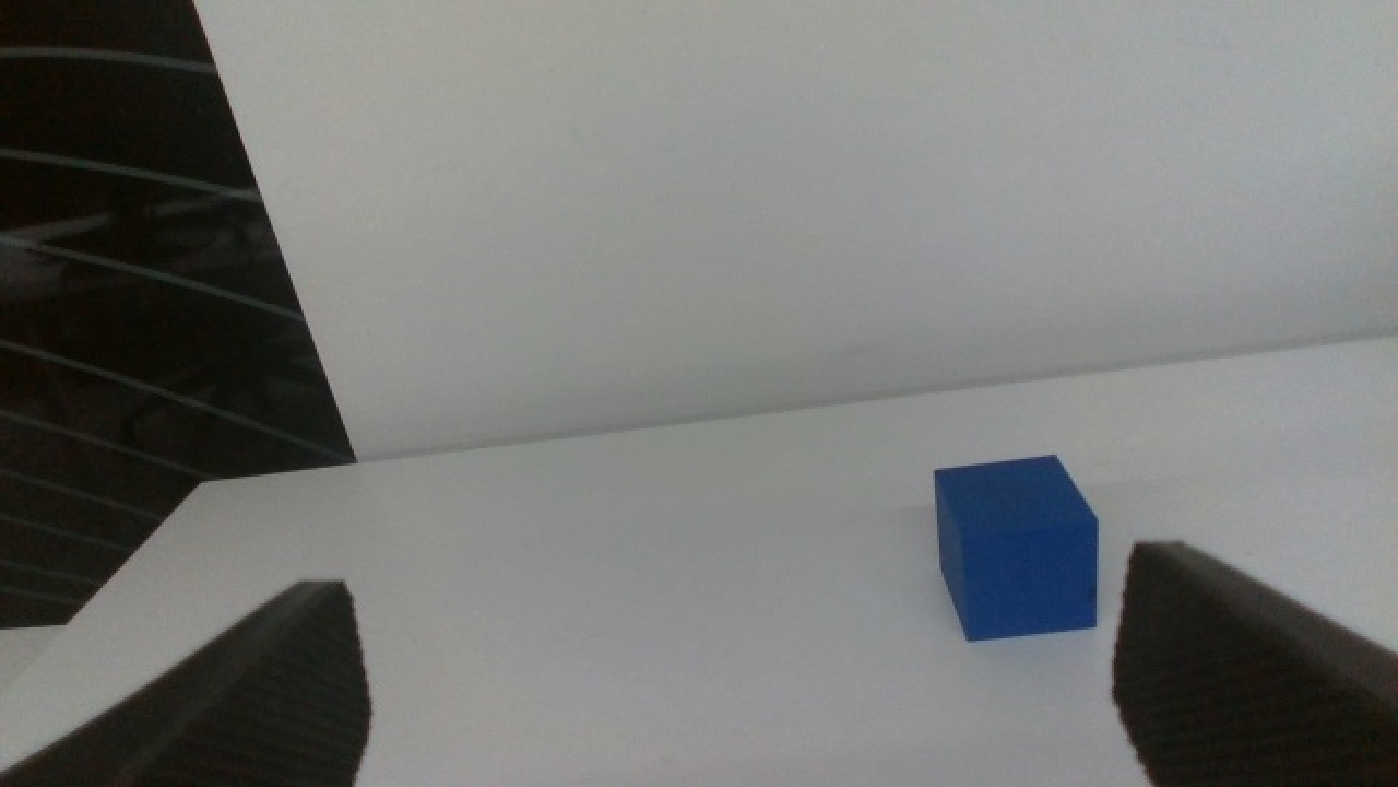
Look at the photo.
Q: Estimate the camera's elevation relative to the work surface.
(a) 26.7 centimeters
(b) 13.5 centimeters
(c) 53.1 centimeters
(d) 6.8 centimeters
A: (a) 26.7 centimeters
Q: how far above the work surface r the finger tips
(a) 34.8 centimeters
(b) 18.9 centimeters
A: (b) 18.9 centimeters
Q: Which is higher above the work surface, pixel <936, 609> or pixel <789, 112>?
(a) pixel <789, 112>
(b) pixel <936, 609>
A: (a) pixel <789, 112>
